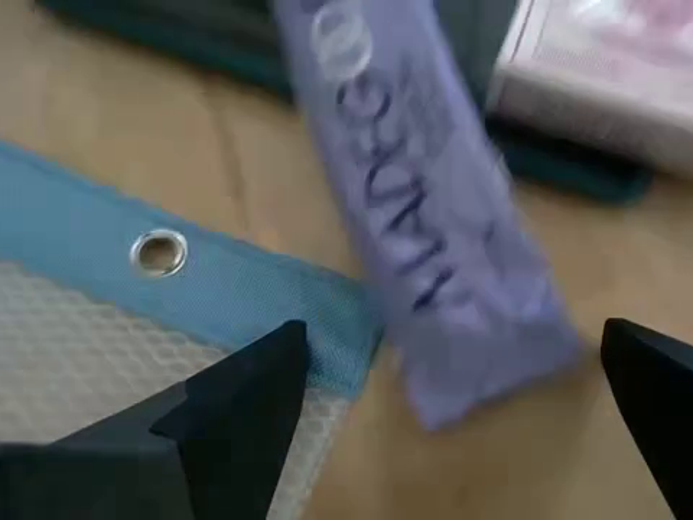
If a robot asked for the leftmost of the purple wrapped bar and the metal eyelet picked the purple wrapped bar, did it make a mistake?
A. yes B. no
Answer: A
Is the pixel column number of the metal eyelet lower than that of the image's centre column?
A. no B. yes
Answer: B
